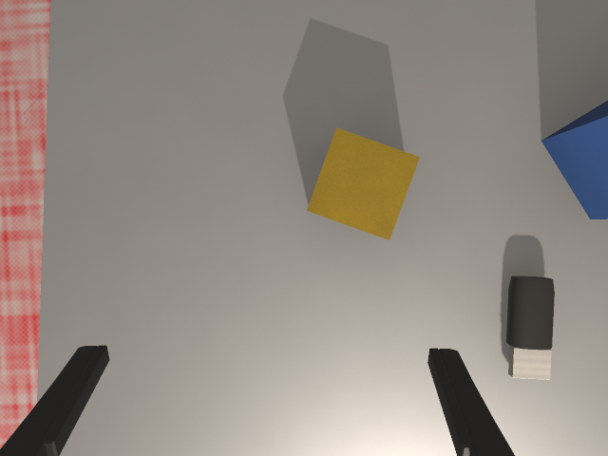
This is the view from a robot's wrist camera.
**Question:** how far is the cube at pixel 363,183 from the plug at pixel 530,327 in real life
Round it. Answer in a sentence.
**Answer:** The distance of the plug at pixel 530,327 from the cube at pixel 363,183 is about 4 inches.

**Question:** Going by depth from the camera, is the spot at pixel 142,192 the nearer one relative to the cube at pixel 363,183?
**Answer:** no

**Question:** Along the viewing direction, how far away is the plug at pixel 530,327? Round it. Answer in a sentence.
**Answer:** In this image, the depth of the plug at pixel 530,327 is roughly 9 inches.

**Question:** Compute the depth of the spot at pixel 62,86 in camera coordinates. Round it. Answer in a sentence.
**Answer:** Relative to the camera, the spot at pixel 62,86 sits at a depth of 10 inches.

